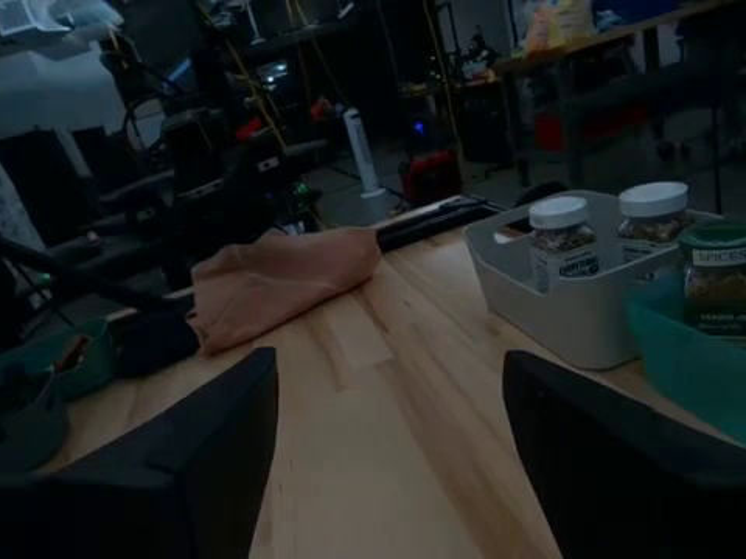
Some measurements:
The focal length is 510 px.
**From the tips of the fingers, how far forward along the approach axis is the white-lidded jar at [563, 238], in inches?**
11.4 in

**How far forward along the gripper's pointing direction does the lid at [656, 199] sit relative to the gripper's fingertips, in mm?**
261 mm

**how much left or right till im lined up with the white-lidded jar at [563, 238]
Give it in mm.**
155 mm to the right

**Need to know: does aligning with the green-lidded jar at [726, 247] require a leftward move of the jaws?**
No

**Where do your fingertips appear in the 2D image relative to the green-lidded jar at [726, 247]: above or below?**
Below

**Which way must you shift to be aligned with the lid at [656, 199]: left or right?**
Right

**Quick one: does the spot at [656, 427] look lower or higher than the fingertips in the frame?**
Lower

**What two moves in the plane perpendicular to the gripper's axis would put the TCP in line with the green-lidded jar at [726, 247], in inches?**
7.5 in to the right / 0.9 in down

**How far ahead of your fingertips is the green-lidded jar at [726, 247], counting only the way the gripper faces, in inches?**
6.5 in

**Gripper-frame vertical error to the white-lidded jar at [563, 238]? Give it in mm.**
52 mm down

